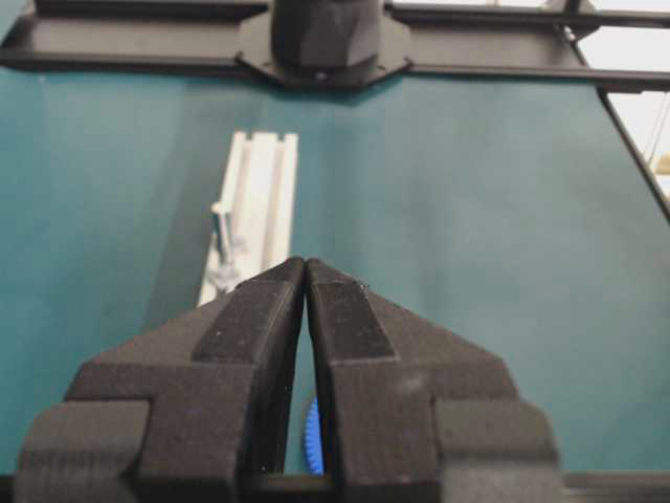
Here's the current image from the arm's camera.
What's the camera's distance to the spot at pixel (459, 240)?
Answer: 57.4cm
Between the spot at pixel (402, 471) and the spot at pixel (175, 257), which is nearer the lens?
Answer: the spot at pixel (402, 471)
What's the distance from my viewpoint to the spot at pixel (176, 172)?
Answer: 62.7cm
